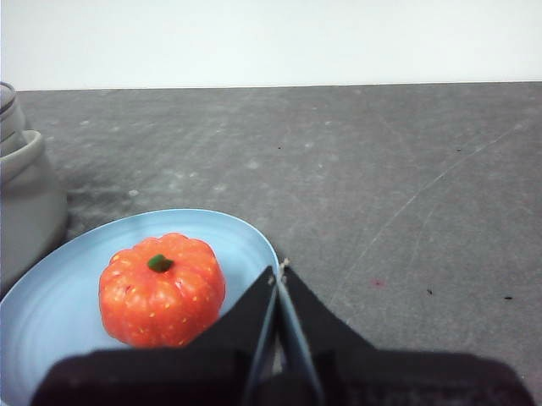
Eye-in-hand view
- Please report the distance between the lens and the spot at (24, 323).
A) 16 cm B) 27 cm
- B
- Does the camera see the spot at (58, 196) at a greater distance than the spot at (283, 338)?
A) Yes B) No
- A
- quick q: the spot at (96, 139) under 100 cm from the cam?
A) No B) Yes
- B
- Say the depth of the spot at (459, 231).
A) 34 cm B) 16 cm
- A
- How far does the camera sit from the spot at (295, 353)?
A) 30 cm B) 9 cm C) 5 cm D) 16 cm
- B
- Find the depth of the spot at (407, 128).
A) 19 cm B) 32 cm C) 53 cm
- C
